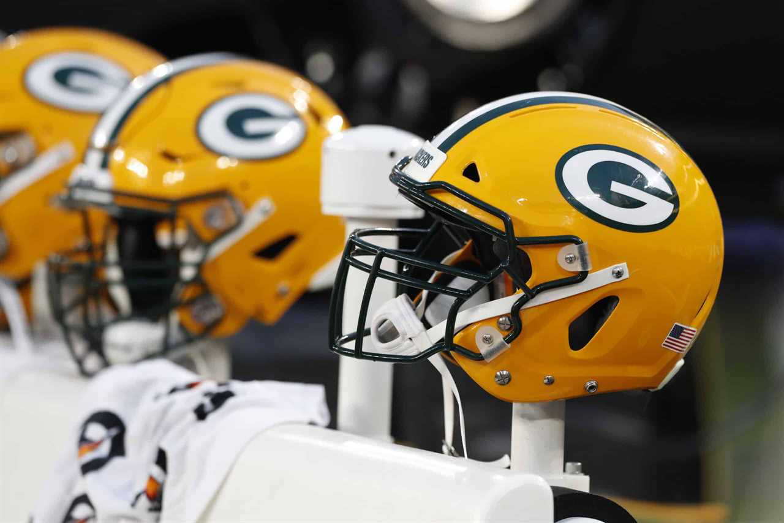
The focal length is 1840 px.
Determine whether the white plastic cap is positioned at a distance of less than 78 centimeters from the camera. No
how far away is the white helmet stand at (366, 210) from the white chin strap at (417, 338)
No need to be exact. About 25 centimeters
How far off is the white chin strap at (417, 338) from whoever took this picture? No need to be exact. About 153 centimeters
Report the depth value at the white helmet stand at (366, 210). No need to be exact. About 175 centimeters
